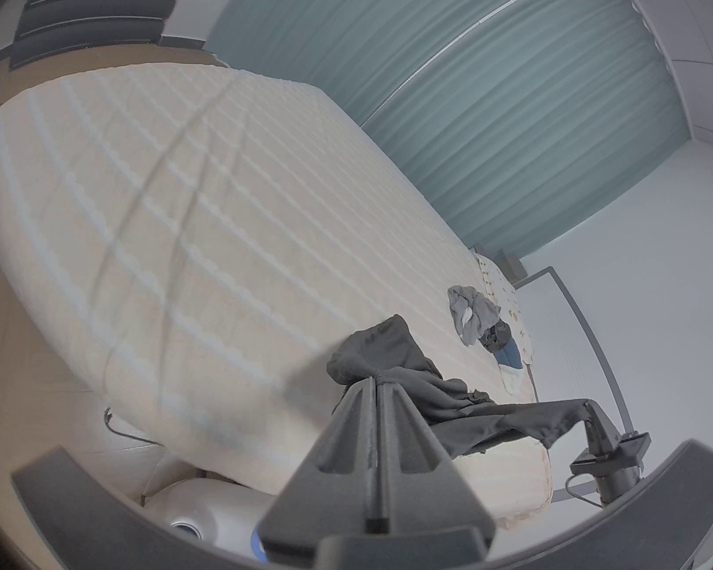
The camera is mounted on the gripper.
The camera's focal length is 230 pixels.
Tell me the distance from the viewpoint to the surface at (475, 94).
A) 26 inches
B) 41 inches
B
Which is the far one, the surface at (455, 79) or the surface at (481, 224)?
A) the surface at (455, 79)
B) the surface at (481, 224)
B
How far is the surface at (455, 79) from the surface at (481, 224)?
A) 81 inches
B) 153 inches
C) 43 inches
C
